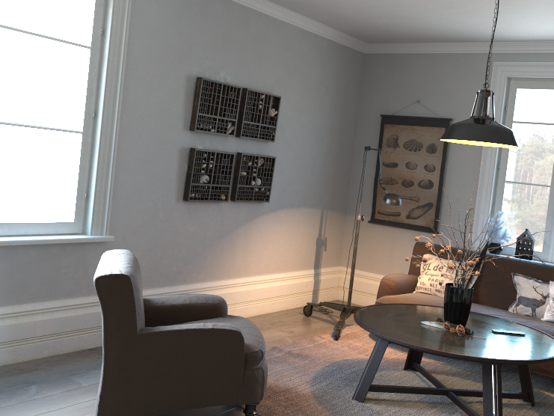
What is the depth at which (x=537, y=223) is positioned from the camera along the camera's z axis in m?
5.95

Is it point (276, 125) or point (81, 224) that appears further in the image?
point (276, 125)

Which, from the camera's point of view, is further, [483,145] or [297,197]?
[297,197]

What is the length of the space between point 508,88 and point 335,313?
270cm

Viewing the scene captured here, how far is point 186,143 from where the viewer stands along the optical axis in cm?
512

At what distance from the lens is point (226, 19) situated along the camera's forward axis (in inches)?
208

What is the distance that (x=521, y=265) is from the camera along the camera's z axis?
17.7 feet

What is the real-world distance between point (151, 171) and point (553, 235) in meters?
3.56

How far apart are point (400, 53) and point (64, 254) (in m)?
4.02

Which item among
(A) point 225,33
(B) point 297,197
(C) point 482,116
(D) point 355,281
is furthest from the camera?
(D) point 355,281

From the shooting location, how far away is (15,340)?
4.15 m

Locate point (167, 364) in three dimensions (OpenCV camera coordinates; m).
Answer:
(-0.54, 0.77, 3.33)

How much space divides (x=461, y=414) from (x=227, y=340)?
63.3 inches

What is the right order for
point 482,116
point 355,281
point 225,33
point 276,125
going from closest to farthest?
point 482,116 < point 225,33 < point 276,125 < point 355,281

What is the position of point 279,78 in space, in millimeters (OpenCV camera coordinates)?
(20, -1163, 5918)

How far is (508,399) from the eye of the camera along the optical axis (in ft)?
14.4

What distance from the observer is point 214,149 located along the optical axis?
5.39 metres

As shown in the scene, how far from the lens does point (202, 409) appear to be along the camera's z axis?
12.2 feet

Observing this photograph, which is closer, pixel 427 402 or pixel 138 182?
pixel 427 402

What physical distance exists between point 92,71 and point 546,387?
386cm

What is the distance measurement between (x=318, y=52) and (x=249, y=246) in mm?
1997

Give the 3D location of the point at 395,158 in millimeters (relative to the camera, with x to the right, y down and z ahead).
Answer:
(1209, -509, 6732)
